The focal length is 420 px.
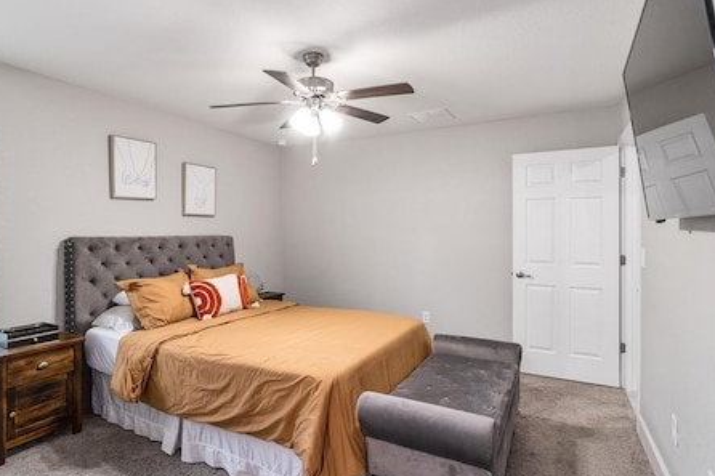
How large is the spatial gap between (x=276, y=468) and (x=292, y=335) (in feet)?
2.75

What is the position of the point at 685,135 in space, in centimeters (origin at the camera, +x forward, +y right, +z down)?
(139, 99, -31)

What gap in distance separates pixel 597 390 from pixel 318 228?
3.28 m

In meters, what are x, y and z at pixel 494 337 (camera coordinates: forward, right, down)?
(4.46, 1.37, 1.01)

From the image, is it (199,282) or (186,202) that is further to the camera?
(186,202)

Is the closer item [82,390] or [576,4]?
[576,4]

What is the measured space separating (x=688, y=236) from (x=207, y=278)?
327 centimetres

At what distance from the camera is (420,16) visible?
2.31m

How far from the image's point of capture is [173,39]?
244 cm

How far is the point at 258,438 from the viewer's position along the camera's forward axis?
222 cm

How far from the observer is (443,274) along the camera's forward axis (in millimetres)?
4701

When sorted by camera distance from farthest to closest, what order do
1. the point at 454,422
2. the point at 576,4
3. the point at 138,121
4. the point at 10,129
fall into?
1. the point at 138,121
2. the point at 10,129
3. the point at 576,4
4. the point at 454,422

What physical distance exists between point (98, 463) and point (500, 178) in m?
4.09

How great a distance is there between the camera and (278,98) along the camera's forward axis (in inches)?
140

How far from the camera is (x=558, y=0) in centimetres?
221

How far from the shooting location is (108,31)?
232 centimetres

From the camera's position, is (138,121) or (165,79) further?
(138,121)

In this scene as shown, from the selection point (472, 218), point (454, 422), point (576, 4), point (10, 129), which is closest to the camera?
point (454, 422)

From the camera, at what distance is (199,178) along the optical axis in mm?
4236

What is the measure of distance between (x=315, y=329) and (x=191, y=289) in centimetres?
111

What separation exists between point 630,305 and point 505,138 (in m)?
1.87

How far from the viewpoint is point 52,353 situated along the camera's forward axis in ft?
8.46

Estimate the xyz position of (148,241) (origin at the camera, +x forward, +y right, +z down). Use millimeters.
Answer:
(3644, -1880, 29)
